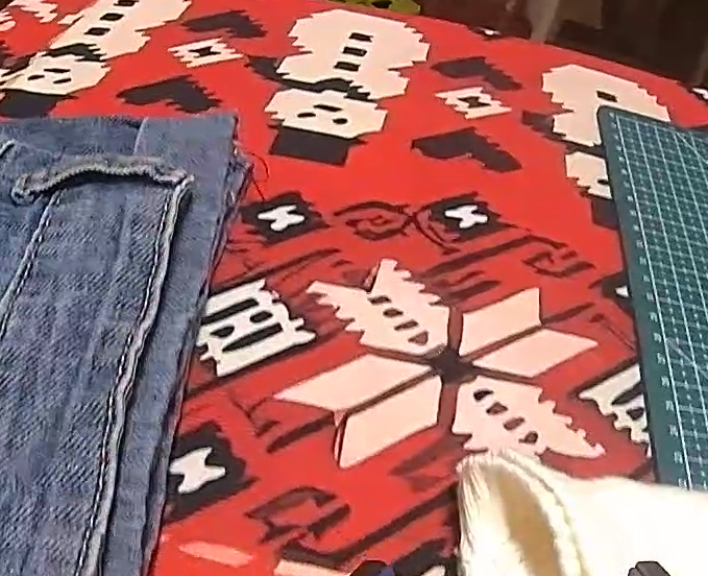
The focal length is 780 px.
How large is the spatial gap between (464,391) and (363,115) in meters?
0.152

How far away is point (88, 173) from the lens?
234 millimetres

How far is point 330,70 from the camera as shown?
1.182ft

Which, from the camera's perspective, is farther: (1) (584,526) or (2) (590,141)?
(2) (590,141)

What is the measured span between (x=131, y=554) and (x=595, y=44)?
1614 millimetres

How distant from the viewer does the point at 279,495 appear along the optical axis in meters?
0.197

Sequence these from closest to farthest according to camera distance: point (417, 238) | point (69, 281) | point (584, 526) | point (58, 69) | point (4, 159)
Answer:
point (584, 526), point (69, 281), point (4, 159), point (417, 238), point (58, 69)

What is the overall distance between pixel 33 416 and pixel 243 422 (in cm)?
6.1

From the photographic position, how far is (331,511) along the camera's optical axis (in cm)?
19.5

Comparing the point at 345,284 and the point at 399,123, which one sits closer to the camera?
the point at 345,284

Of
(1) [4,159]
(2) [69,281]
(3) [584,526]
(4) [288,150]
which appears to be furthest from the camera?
(4) [288,150]

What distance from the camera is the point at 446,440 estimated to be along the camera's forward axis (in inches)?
8.46

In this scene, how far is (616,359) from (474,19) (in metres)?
1.497

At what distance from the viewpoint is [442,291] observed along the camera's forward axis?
259mm

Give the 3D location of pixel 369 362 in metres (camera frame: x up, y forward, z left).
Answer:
(-0.022, 0.233, -0.005)

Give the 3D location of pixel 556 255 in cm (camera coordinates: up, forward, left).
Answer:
(1.3, 28.2, -7.4)

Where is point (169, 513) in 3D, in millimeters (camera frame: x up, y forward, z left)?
(-56, 189, 49)

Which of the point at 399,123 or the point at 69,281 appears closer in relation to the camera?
the point at 69,281

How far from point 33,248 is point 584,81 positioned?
0.296m

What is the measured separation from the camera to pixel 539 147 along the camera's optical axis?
1.096 ft

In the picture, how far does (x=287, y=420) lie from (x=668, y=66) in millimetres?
1543

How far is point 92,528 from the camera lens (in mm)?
154

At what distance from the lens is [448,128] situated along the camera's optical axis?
33.5cm
